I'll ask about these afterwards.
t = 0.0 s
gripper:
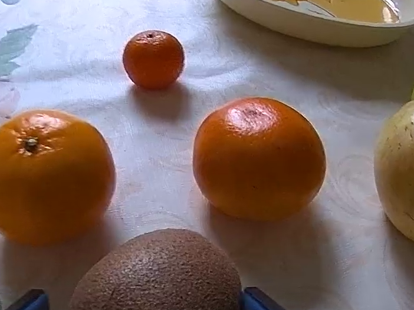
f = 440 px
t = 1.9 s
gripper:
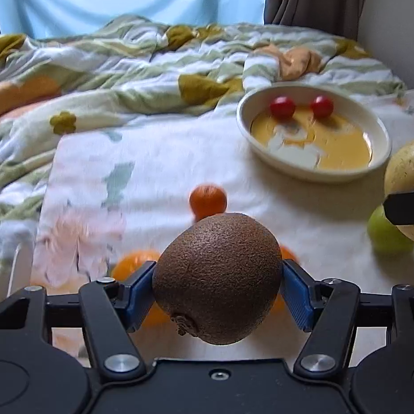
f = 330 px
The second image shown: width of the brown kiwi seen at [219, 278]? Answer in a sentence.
The brown kiwi seen at [219, 278] is approximately 2.1 inches in width.
